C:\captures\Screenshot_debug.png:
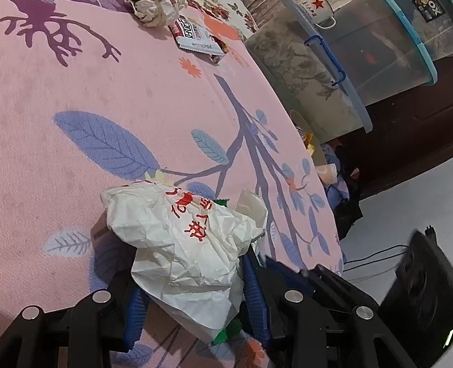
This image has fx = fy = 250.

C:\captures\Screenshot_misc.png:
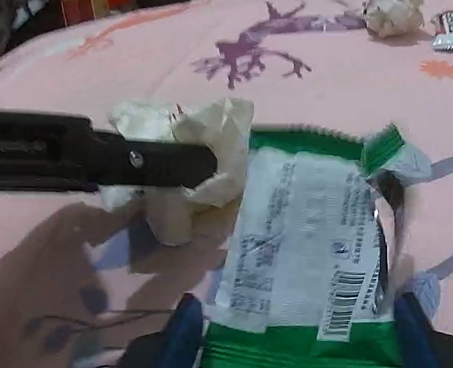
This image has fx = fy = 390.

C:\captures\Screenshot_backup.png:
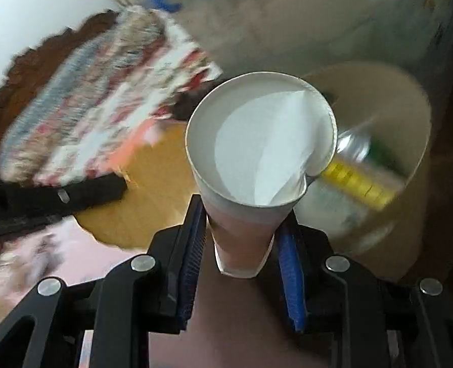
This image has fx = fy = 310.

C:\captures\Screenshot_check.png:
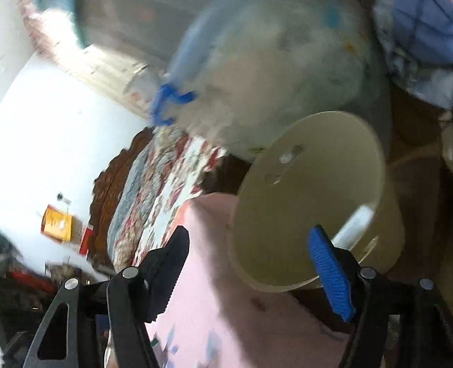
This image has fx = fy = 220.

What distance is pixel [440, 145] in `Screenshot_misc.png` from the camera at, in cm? The range from the camera to pixel [440, 145] in `Screenshot_misc.png` is 18.9 centimetres.
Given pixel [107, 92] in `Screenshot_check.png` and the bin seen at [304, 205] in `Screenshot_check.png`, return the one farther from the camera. Of pixel [107, 92] in `Screenshot_check.png` and the bin seen at [304, 205] in `Screenshot_check.png`, the more remote from the camera is pixel [107, 92] in `Screenshot_check.png`.
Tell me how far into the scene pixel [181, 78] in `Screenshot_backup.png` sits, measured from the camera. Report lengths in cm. Looking through the camera, pixel [181, 78] in `Screenshot_backup.png` is about 81.9 centimetres away.
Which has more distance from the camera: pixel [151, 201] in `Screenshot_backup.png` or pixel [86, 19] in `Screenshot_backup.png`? Of pixel [86, 19] in `Screenshot_backup.png` and pixel [151, 201] in `Screenshot_backup.png`, the one farther from the camera is pixel [86, 19] in `Screenshot_backup.png`.
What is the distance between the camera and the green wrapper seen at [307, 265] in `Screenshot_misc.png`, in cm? The image puts the green wrapper seen at [307, 265] in `Screenshot_misc.png` at a depth of 12.2 centimetres.
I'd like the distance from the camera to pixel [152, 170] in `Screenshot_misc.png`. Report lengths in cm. In camera coordinates, pixel [152, 170] in `Screenshot_misc.png` has a depth of 15.1 centimetres.
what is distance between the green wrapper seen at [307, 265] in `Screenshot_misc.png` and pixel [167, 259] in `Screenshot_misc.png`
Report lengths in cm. From the green wrapper seen at [307, 265] in `Screenshot_misc.png` to pixel [167, 259] in `Screenshot_misc.png` it is 8.3 centimetres.
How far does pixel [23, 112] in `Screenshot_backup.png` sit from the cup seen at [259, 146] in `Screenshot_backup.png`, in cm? The vector from the cup seen at [259, 146] in `Screenshot_backup.png` to pixel [23, 112] in `Screenshot_backup.png` has a length of 247.3 centimetres.
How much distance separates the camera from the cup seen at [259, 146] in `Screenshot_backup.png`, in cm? The scene depth at the cup seen at [259, 146] in `Screenshot_backup.png` is 9.7 centimetres.
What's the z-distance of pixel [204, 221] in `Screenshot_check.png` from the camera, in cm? From the lens, pixel [204, 221] in `Screenshot_check.png` is about 42.1 centimetres away.
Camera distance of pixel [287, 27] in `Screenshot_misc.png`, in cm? From the lens, pixel [287, 27] in `Screenshot_misc.png` is about 36.7 centimetres away.
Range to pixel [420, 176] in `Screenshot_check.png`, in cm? Seen from the camera, pixel [420, 176] in `Screenshot_check.png` lies at a depth of 26.0 centimetres.
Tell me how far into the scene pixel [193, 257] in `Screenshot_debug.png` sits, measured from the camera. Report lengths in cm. The depth of pixel [193, 257] in `Screenshot_debug.png` is 8.6 centimetres.
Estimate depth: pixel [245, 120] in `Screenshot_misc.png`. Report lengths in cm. The distance from the camera to pixel [245, 120] in `Screenshot_misc.png` is 17.3 centimetres.
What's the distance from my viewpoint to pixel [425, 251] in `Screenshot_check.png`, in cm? From the lens, pixel [425, 251] in `Screenshot_check.png` is about 21.1 centimetres away.
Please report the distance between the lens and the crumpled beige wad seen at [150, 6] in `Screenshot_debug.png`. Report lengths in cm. The crumpled beige wad seen at [150, 6] in `Screenshot_debug.png` appears at a camera distance of 20.8 centimetres.
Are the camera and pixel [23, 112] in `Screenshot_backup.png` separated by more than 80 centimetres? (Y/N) Y
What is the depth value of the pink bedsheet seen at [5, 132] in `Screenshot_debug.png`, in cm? From the lens, the pink bedsheet seen at [5, 132] in `Screenshot_debug.png` is about 8.1 centimetres away.
